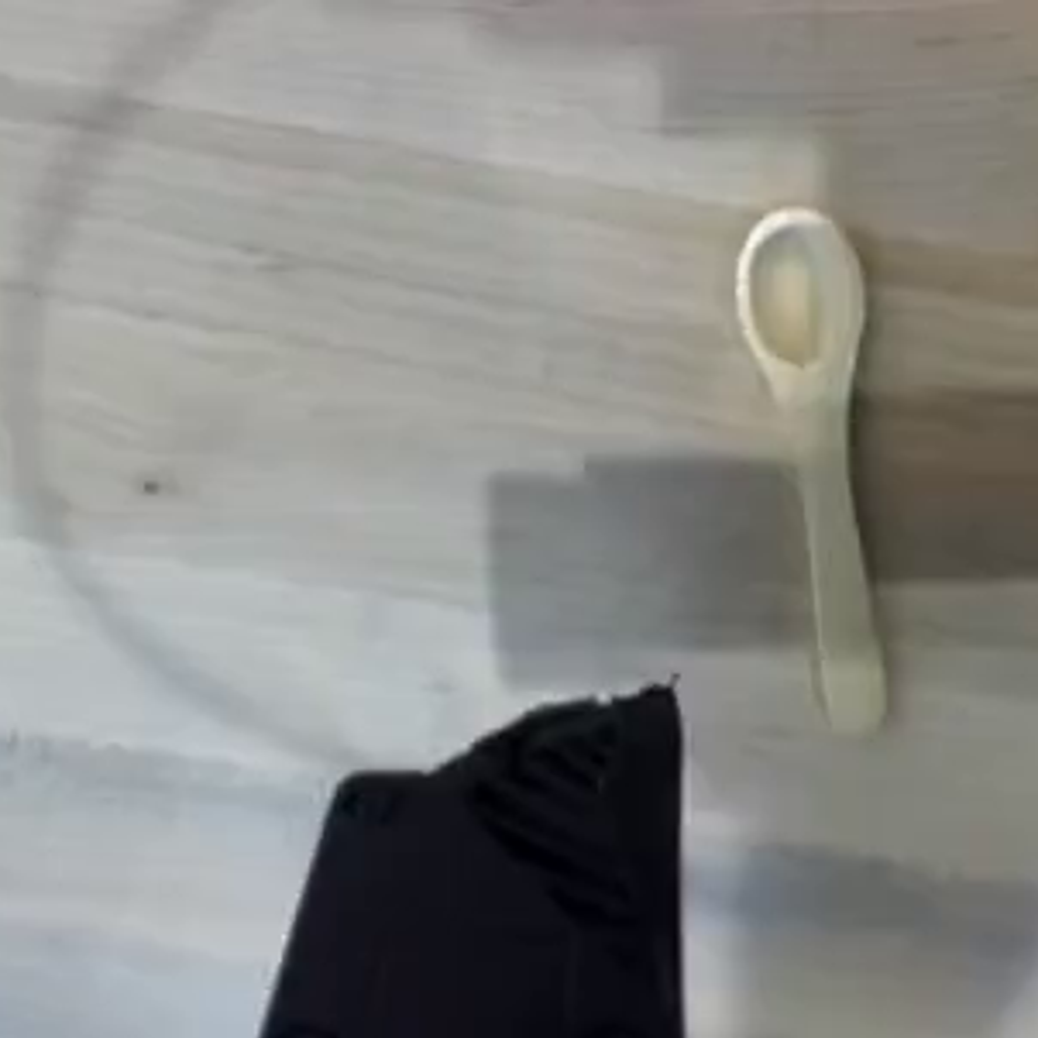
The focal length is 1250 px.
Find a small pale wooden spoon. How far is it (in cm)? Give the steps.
Pixel: (805, 448)
Endpoints: (792, 207), (839, 730)
Apparent size = √((839 - 792)² + (730 - 207)²) = 525 px
True size ≈ 11.1 cm
Distance from the camera = focal length × true size / apparent size = 1250 × 11.1 / 525 = 26.4 cm
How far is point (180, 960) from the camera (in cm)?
30.7
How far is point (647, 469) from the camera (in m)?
0.259
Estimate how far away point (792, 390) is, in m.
0.252
